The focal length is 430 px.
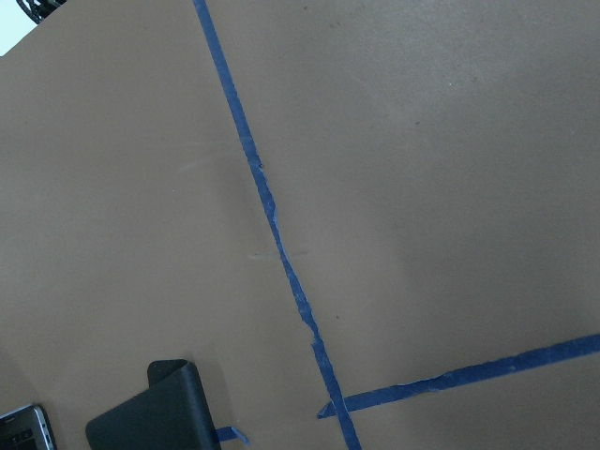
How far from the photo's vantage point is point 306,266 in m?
0.31

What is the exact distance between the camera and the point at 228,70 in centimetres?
33.3

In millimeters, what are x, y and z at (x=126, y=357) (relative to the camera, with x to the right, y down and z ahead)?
(-151, 116, 375)

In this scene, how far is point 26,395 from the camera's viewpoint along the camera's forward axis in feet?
1.39

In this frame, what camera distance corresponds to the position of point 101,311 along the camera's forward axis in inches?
15.21

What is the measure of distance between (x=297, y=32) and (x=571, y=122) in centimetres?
18.7

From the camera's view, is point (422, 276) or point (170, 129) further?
point (170, 129)

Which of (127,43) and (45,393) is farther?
(45,393)

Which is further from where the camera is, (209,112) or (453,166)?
(209,112)

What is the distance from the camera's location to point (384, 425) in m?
0.29

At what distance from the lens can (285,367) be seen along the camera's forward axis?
316 mm

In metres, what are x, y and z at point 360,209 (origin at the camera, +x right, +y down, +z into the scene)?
(0.040, -0.010, 0.293)

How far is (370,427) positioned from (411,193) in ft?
0.52

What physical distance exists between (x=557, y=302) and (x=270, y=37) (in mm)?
259

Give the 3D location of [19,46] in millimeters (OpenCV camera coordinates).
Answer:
(-279, -176, 427)

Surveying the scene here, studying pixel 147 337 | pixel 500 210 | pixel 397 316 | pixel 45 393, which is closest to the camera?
pixel 500 210

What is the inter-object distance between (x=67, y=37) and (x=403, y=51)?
31.3 centimetres

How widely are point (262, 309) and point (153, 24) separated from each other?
252 mm

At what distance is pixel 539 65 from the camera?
0.825 feet

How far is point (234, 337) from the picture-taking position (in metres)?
0.33

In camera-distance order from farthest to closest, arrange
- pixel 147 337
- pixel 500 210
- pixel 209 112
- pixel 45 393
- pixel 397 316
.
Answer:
pixel 45 393
pixel 147 337
pixel 209 112
pixel 397 316
pixel 500 210

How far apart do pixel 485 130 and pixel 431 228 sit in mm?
67

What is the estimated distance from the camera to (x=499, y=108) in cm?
26.0
